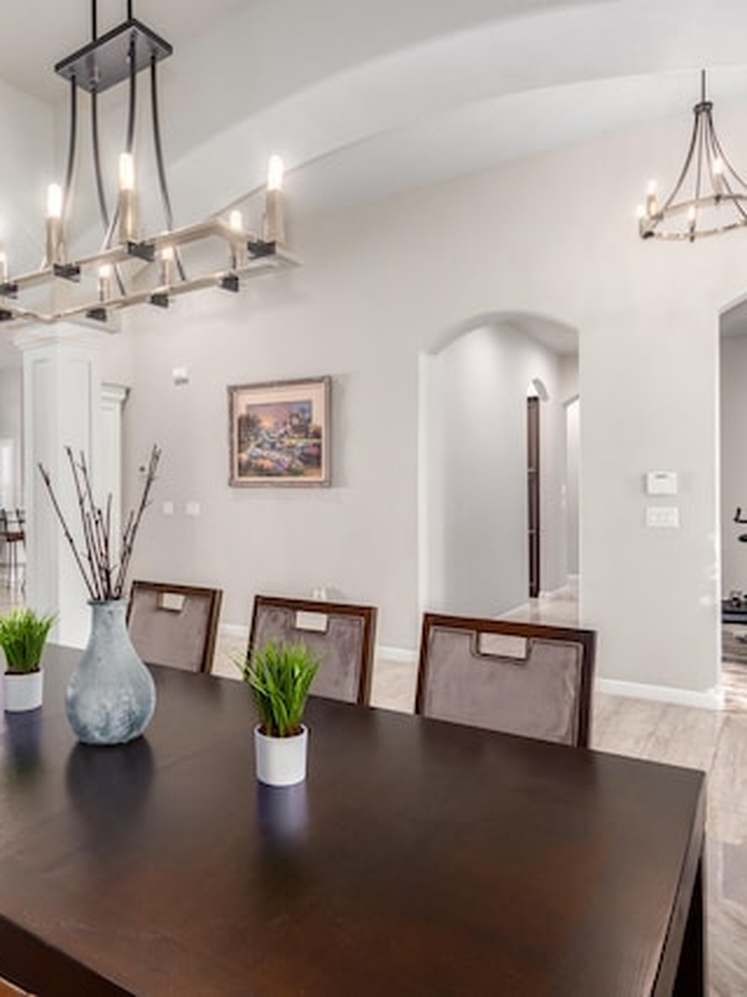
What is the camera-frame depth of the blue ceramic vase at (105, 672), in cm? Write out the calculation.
Opposite edges: (111, 599), (110, 746)
True size parallel to the image plane: about 32.0 cm
Size in pixels = sqrt((111 - 110)^2 + (746 - 599)^2) = 147 px
Focal length: about 700 px
Depth = focal length * true size / size in pixels = 700 * 32.0 / 147 = 152.4 cm
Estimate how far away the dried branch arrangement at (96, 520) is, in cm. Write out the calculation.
Opposite edges: (89, 464), (89, 599)
True size parallel to the image plane: about 31.7 cm
Size in pixels = 599 - 464 = 135 px
Depth = focal length * true size / size in pixels = 700 * 31.7 / 135 = 164.4 cm
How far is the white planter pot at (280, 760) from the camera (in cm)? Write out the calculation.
Opposite edges: (305, 726), (259, 781)
True size parallel to the image plane: about 13.5 cm
Size in pixels = sqrt((305 - 259)^2 + (781 - 726)^2) = 72 px
Depth = focal length * true size / size in pixels = 700 * 13.5 / 72 = 131.2 cm
